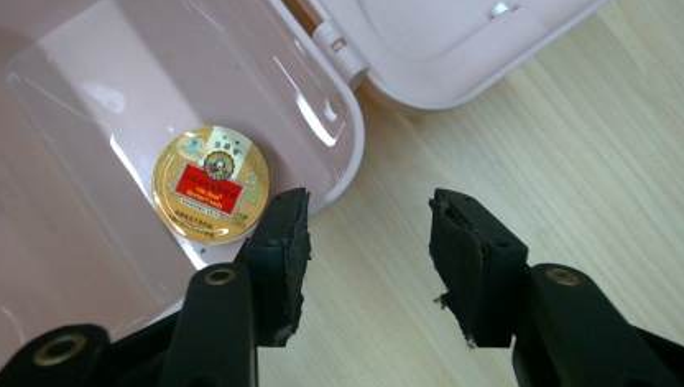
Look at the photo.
Prompt: Which is at a greater distance from the camera, the surface at (189, 318) or the surface at (541, 233)?
Response: The surface at (541, 233)

Prompt: What's nearer the camera in this picture, the tin at (211, 185) or the surface at (594, 33)?
Response: The tin at (211, 185)

Prompt: What is the depth value of the surface at (278, 121)?
Response: Approx. 23.7 cm

Prompt: Estimate the true distance between the tin at (211, 185) and the surface at (541, 233).
Response: Approx. 21.5 cm

